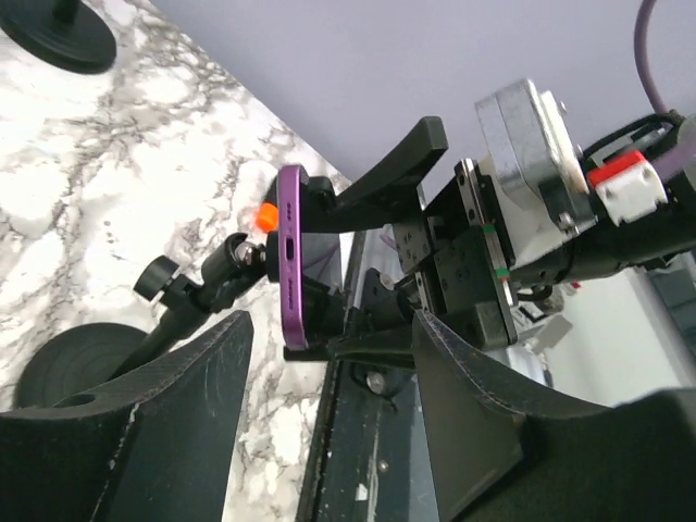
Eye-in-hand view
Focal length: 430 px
**Question:** I need to know: is point (173, 224) nearer the camera than point (375, 77) is? True or false?
**Answer:** True

**Question:** Please report the distance between the lens and point (434, 259). (in cm) Leave out the unit.
**Answer:** 24.7

**Question:** What is the true 3D distance from point (525, 28) to point (26, 234)? (in cm) Leave out the unit.
**Answer:** 64.4

**Question:** Estimate the camera's range to point (26, 234). (in cm) Leave out the unit.
**Answer:** 33.6

**Question:** What's the depth to point (460, 496)? (in cm) Leave out the unit.
**Answer:** 8.5

